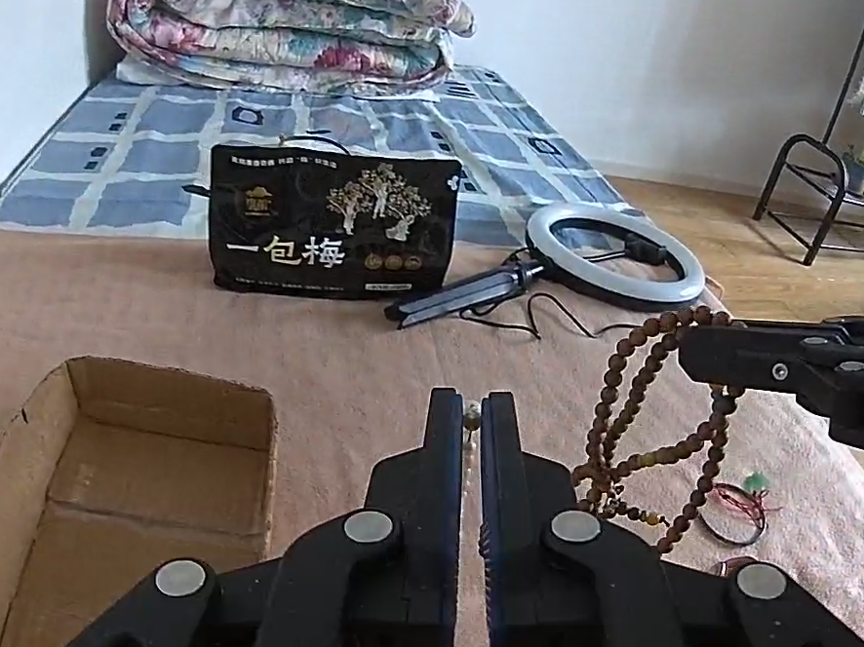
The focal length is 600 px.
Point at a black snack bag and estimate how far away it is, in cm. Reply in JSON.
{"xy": [298, 223], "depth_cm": 54.8}
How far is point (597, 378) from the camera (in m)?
0.577
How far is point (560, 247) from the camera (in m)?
0.739
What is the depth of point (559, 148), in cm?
122.1
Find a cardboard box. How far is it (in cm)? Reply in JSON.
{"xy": [125, 469], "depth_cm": 35.2}
